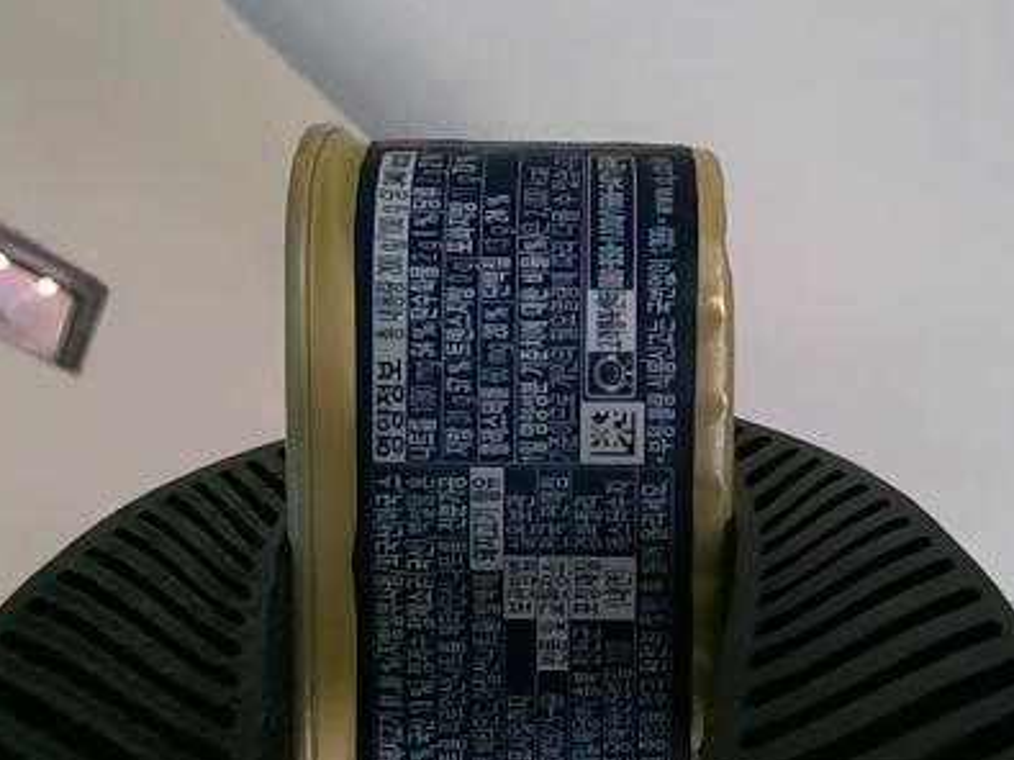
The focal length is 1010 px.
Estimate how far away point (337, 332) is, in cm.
10.5
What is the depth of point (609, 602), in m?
0.11
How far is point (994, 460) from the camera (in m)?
1.05
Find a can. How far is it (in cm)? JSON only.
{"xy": [514, 309], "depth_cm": 10.5}
